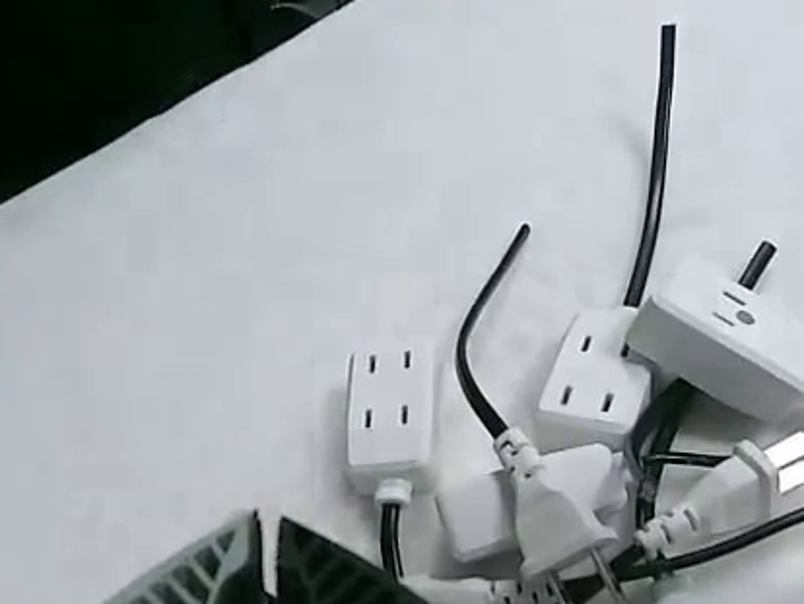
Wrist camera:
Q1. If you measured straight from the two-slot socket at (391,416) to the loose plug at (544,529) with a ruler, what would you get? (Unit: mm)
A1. 67 mm

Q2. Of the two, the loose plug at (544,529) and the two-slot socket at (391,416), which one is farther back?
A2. the two-slot socket

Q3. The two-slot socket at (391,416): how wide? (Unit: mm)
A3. 27 mm

